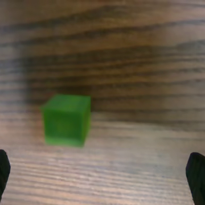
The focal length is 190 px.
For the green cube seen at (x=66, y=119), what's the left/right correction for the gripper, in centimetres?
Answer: 1.8 centimetres left
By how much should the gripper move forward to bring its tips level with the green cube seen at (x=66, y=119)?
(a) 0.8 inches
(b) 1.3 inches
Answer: (a)
